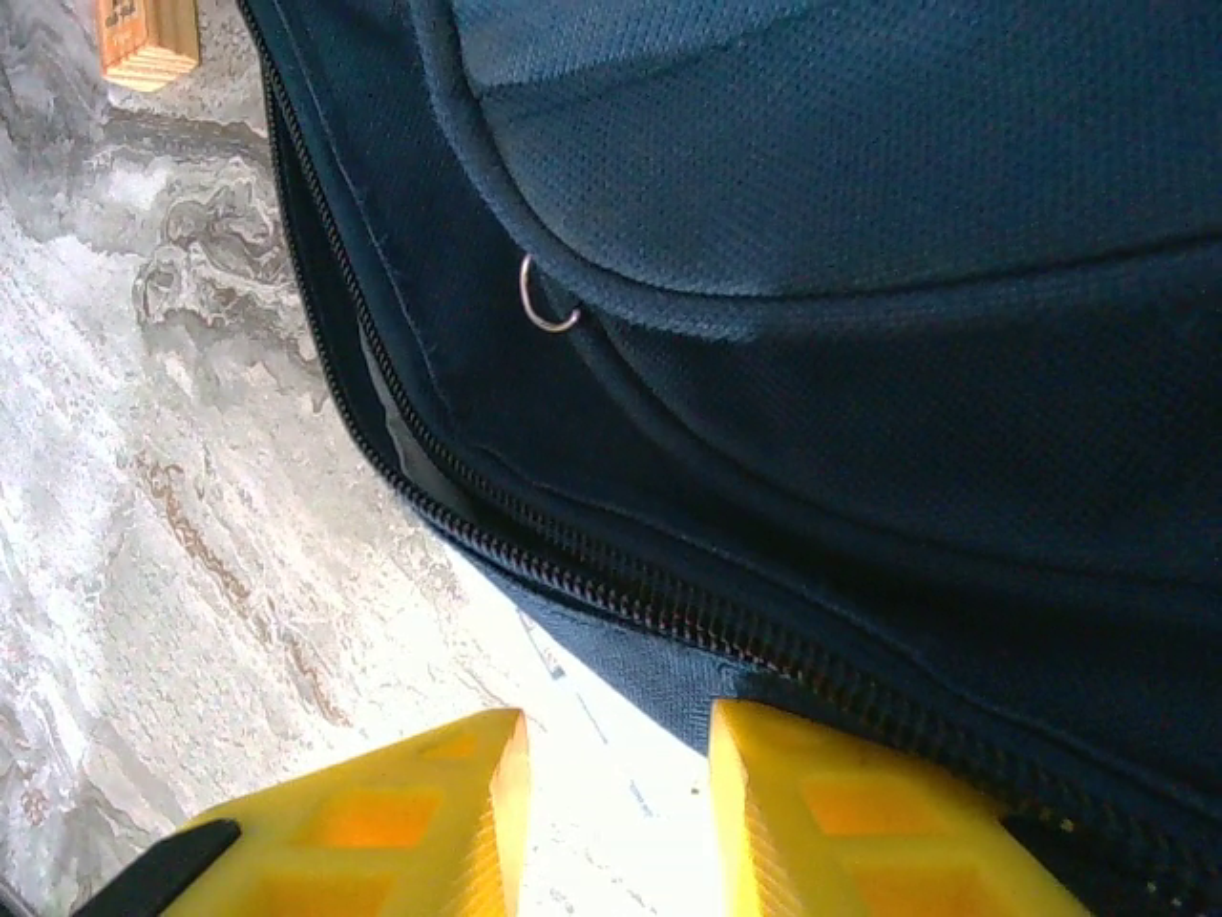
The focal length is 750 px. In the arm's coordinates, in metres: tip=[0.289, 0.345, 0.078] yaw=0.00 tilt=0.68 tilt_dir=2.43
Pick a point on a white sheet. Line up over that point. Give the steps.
White sheet: at (583, 755)
Where the gripper would land: (670, 709)
Offset right in the image: about -0.047 m
Offset up in the image: about -0.033 m
Image right, in the arm's axes = (cos(yaw), sin(yaw)) = (cos(0.00), sin(0.00)) = (1.000, 0.000)
Image up, in the arm's axes = (-sin(yaw), cos(yaw)) = (0.000, 1.000)
Move = offset right * image right + offset up * image up = -0.047 * (1.000, 0.000) + (-0.033) * (0.000, 1.000) = (-0.047, -0.033) m
Goal = tip + move = (0.289, 0.345) + (-0.047, -0.033) = (0.242, 0.312) m
Length of the move = sqrt((-0.047)^2 + (-0.033)^2) = 0.057 m
Lined up already (within 0.02 m)? 0.057 >= 0.02, so no
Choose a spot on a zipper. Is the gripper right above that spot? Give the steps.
Zipper: at (554, 564)
Where the gripper would land: (670, 709)
Offset right in the image: about -0.009 m
Offset up in the image: about 0.022 m
Image right, in the arm's axes = (cos(yaw), sin(yaw)) = (cos(0.00), sin(0.00)) = (1.000, 0.000)
Image up, in the arm's axes = (-sin(yaw), cos(yaw)) = (0.000, 1.000)
Move = offset right * image right + offset up * image up = -0.009 * (1.000, 0.000) + 0.022 * (0.000, 1.000) = (-0.009, 0.022) m
Goal = tip + move = (0.289, 0.345) + (-0.009, 0.022) = (0.280, 0.367) m
Length of the move = sqrt((-0.009)^2 + 0.022^2) = 0.024 m
Lined up (within 0.02 m)? 0.024 >= 0.02, so no
